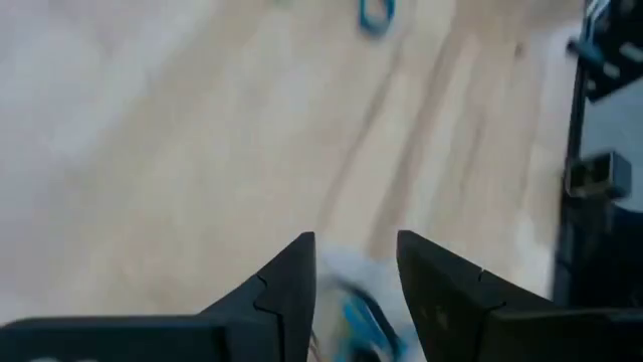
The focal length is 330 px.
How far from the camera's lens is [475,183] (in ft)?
1.078

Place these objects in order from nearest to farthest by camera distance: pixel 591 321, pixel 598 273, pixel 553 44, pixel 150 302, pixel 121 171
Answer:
pixel 591 321, pixel 150 302, pixel 121 171, pixel 598 273, pixel 553 44

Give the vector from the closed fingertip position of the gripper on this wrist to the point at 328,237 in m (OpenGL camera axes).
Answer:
(-0.007, -0.026, -0.164)

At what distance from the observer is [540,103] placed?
0.391m

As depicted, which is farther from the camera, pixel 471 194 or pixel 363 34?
pixel 363 34

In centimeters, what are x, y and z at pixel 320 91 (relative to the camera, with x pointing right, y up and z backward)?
(-0.3, 9.1, -31.9)

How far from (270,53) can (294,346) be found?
11.85 inches

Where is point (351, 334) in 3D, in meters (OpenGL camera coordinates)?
(0.021, -0.117, -0.253)

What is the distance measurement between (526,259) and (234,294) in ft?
1.094

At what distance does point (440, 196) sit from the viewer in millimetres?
313

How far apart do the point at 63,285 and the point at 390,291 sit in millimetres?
238

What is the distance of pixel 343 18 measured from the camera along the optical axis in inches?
14.05

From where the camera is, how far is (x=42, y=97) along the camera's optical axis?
25.3 cm

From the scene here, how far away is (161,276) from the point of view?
0.234m

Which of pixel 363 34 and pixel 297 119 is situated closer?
pixel 297 119

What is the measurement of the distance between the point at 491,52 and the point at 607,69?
41.1cm

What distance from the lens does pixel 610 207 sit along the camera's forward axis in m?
0.309

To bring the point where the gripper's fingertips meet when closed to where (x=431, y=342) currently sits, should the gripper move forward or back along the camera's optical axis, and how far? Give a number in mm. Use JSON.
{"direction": "back", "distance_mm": 29}

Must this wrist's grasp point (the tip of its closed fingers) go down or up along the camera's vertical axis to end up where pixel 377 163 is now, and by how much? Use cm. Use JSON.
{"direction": "up", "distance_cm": 3.9}

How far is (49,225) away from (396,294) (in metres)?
0.265

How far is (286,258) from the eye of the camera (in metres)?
0.084

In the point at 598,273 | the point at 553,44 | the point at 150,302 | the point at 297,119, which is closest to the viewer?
the point at 150,302

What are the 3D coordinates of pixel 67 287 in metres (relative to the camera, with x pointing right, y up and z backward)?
(-0.173, -0.069, -0.218)

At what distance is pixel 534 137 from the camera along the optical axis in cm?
37.0

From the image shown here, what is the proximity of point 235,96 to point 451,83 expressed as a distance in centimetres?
23.7

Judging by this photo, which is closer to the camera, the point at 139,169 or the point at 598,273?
the point at 139,169

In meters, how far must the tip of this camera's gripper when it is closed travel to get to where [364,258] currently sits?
0.173
